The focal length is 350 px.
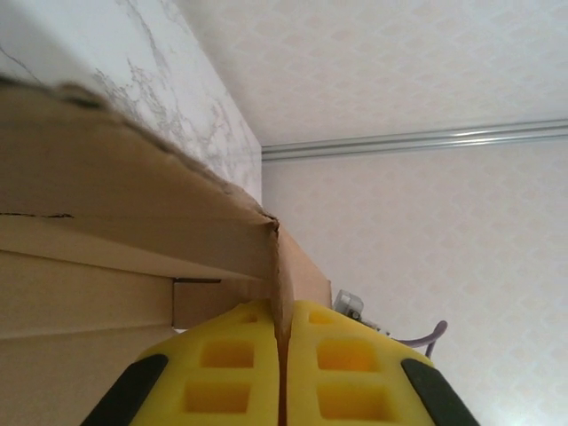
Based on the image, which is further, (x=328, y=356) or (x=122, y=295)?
(x=122, y=295)

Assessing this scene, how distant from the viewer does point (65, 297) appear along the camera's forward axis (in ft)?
0.66

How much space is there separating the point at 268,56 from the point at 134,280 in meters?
0.42

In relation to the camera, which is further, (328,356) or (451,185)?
(451,185)

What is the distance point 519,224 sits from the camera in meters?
0.75

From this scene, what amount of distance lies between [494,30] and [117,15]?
0.48m

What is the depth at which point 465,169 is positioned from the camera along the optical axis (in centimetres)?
79.6

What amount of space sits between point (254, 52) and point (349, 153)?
394 millimetres

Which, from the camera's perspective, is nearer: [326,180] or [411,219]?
[411,219]

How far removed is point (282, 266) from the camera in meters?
0.09

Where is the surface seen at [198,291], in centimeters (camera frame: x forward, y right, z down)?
(27.4, -6.7, 6.3)

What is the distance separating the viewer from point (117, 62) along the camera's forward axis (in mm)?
287

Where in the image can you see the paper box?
[107,195]

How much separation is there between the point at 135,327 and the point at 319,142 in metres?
0.69

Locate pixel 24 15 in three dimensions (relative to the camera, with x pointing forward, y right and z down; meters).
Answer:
(0.202, -0.151, -0.115)

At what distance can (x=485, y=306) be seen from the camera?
72.8 cm

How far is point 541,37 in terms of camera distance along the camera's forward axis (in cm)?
49.1

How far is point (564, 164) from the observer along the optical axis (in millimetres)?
756
